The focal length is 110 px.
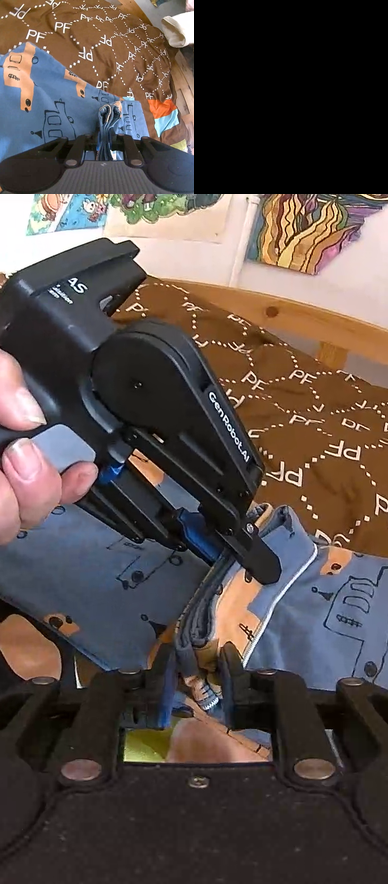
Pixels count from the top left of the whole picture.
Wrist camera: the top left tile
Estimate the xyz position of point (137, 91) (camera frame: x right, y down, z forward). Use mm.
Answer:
(114, -16, 304)

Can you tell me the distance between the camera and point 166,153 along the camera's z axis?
58 millimetres

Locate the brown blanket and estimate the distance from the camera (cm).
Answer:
(103, 44), 21.5 cm

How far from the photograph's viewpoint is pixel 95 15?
255 millimetres

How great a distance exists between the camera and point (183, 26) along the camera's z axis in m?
0.241

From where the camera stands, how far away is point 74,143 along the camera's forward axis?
0.083 m

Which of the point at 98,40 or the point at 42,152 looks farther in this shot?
the point at 98,40

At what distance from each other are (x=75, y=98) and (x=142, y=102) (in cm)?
21.4

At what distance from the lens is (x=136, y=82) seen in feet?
1.027

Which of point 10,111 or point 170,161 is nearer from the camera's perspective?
point 170,161

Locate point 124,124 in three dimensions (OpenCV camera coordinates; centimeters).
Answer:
(5.0, 5.0, 19.5)

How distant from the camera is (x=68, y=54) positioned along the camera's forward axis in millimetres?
172

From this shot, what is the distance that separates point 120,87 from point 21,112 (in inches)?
8.39

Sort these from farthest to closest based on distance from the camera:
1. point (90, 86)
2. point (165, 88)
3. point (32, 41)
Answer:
point (165, 88), point (90, 86), point (32, 41)

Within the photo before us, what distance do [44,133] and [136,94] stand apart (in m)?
0.255

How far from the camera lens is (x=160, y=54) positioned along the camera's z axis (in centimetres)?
36.0

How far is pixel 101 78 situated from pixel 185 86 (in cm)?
51.2

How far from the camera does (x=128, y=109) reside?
22.7 centimetres
